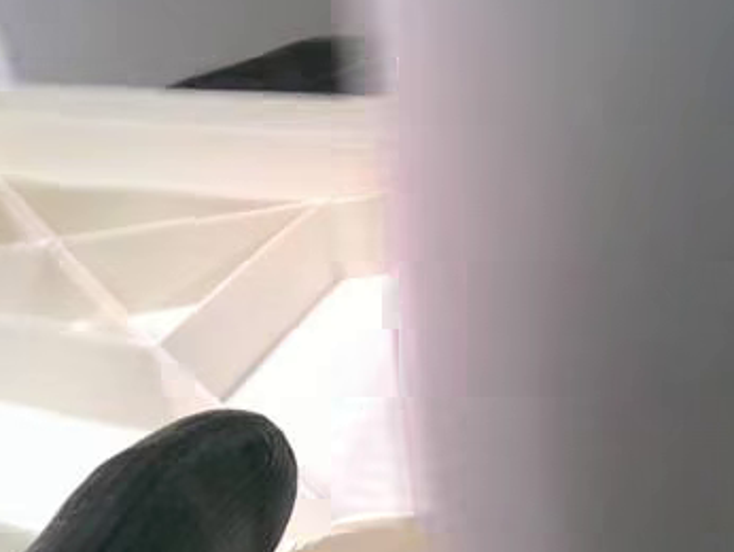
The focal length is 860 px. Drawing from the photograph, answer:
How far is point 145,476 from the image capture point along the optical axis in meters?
0.076

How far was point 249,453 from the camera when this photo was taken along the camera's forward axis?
9.1 centimetres

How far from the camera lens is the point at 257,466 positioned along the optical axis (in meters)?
0.091

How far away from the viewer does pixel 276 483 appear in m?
0.095

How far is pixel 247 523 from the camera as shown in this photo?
3.33 inches

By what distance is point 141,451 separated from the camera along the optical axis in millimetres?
83
